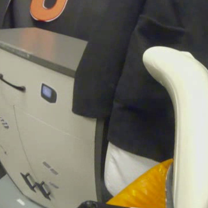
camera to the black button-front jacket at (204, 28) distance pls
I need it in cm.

21.6 centimetres

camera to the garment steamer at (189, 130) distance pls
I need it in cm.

10.9 centimetres

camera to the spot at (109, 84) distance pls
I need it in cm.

29.7 centimetres

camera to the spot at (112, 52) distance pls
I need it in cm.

27.7 centimetres

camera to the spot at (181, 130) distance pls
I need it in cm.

11.5 centimetres

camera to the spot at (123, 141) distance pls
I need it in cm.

30.1 centimetres

